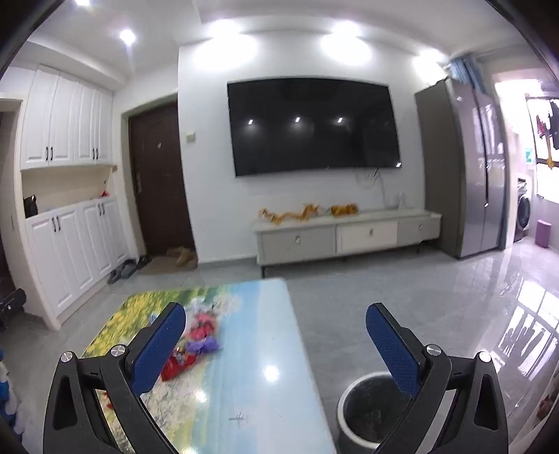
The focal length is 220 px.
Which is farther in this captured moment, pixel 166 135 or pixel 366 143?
pixel 166 135

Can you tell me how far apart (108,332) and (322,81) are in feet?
7.168

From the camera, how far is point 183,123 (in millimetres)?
1607

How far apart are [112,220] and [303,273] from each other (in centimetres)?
225.3

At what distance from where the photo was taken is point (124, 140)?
1989 mm

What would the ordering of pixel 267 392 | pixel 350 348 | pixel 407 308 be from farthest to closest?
pixel 407 308
pixel 350 348
pixel 267 392

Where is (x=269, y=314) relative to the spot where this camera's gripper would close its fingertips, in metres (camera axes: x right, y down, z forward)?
(-0.018, 0.148, 0.411)

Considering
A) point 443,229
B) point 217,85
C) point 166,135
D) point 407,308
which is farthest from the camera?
point 166,135

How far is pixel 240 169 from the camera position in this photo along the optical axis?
1692mm

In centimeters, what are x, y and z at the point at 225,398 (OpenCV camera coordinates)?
(-9.0, 27.5, 29.9)

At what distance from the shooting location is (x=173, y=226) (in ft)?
8.166

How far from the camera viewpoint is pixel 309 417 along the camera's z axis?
0.829ft

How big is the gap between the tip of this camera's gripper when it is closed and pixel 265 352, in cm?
34.2

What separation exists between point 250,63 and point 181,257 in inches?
82.94

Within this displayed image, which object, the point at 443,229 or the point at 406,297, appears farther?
the point at 443,229

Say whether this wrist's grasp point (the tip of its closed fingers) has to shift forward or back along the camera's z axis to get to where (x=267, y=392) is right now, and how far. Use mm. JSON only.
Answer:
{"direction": "forward", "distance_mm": 182}

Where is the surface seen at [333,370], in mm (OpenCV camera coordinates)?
(256, 562, 812)

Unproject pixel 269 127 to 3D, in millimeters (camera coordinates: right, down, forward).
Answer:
(-55, -955, 1598)

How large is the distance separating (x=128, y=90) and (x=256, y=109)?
1886mm

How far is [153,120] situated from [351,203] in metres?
2.552

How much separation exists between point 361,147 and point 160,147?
2.279 m

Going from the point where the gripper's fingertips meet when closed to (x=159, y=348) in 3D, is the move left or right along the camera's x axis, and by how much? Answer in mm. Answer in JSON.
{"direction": "left", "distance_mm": 55}

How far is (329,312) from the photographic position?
1.232 metres

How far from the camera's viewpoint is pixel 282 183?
1810 millimetres

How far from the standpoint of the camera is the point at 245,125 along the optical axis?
1579mm

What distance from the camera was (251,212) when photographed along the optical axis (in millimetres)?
1878

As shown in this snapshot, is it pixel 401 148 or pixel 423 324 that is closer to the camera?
pixel 423 324
